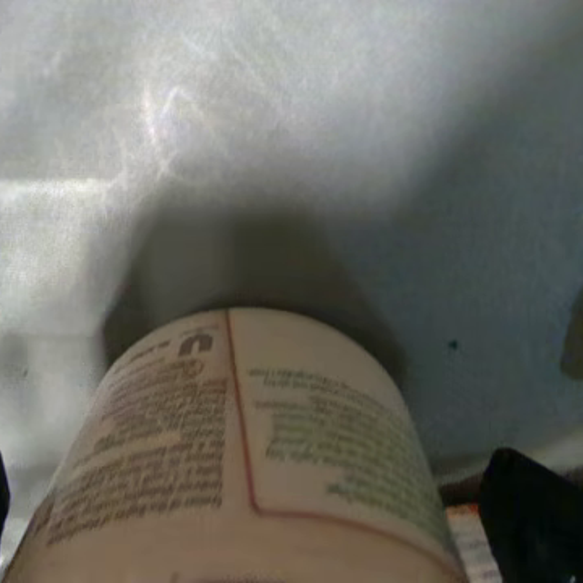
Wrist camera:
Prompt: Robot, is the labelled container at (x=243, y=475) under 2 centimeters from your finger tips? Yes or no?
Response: No

